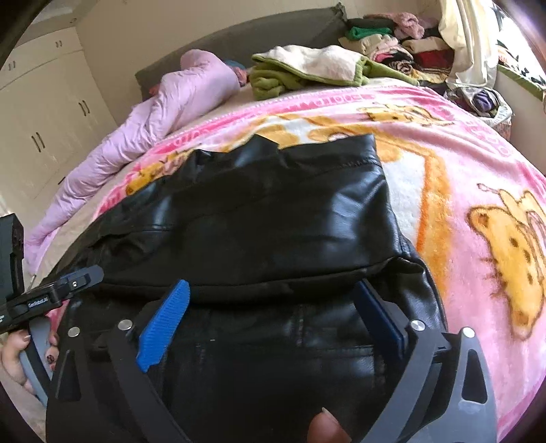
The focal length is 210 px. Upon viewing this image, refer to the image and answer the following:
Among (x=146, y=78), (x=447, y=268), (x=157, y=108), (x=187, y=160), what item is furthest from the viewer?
(x=146, y=78)

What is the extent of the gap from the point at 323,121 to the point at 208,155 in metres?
0.237

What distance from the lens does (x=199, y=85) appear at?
756mm

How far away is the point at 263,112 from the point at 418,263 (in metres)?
0.547

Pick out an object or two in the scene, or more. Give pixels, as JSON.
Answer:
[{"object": "pink blanket", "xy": [460, 176]}]

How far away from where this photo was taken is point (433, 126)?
0.271 meters

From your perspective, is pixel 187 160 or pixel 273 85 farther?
pixel 273 85

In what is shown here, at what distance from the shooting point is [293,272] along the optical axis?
0.149 m

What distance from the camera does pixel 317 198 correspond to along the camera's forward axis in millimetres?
182

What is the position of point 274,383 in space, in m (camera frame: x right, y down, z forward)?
(0.002, 0.104, 0.107)

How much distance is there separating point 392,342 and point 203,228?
0.206 meters

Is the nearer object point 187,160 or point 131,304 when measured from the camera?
point 131,304

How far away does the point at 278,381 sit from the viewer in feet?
0.353

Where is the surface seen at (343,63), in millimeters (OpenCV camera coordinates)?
(281, -620, 600)

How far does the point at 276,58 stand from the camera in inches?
25.45

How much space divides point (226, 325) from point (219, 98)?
1.059m

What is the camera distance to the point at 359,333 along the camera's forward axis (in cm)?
11.7

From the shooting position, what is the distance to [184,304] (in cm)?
10.7
